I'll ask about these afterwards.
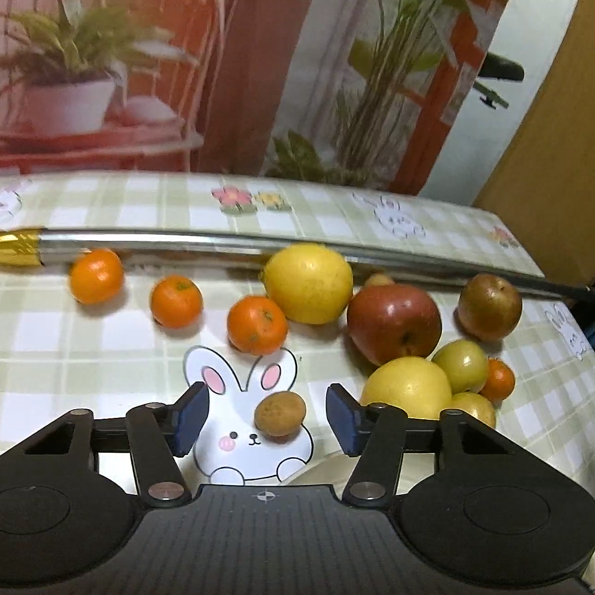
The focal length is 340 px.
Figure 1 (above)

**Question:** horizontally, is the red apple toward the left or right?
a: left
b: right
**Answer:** b

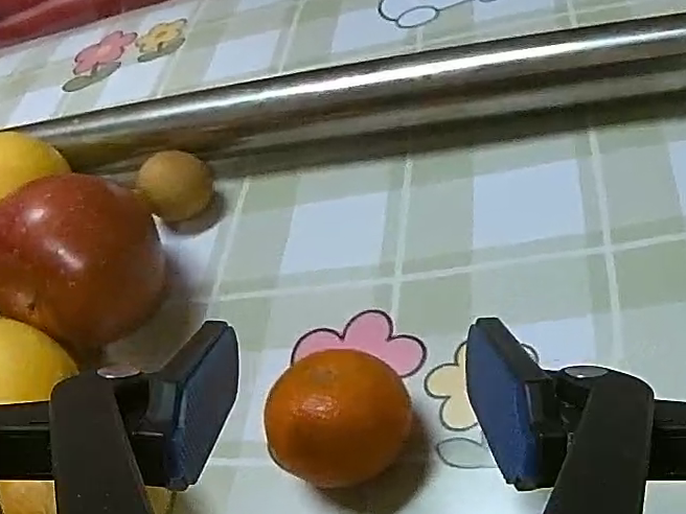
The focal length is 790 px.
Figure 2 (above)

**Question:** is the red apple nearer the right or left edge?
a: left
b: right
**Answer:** a

